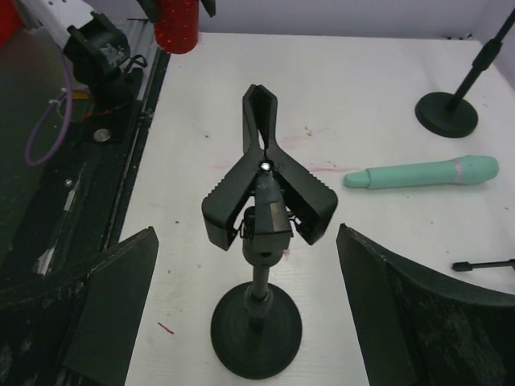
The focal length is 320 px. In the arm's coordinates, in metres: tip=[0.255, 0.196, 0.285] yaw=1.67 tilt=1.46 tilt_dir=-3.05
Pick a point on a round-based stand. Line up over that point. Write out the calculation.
Round-based stand: at (254, 355)
Spot straight below the gripper: (246, 236)
Gap right in the picture ≈ 0.012 m
Gap up in the picture ≈ -0.021 m
Picture right, in the arm's axes = (cos(yaw), sin(yaw)) = (cos(1.67), sin(1.67)) = (-0.099, 0.995)
Picture up, in the arm's axes = (-sin(yaw), cos(yaw)) = (-0.995, -0.099)
Move = gap right · picture right + gap up · picture up = 0.012 · (-0.099, 0.995) + (-0.021) · (-0.995, -0.099) = (0.020, 0.014) m
New position = tip + move = (0.255, 0.196) + (0.020, 0.014) = (0.275, 0.210) m
Length of the move = √(0.020² + 0.014²) = 0.024 m
Lined up to begin with (within 0.02 m)? 0.024 ≥ 0.02, so no
